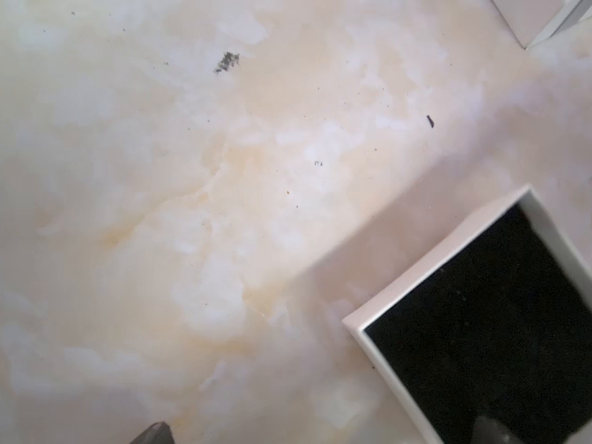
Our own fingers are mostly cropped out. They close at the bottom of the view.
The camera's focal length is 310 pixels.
The TCP must translate sideways to align with the box located at <497, 332>, by 6.0 cm right.
Along the tool axis, the box located at <497, 332> sits beyond the tool tip by 2.2 cm.
The vertical component of the box located at <497, 332>'s offset from the gripper axis, in the wrist image, is 2.1 cm up.
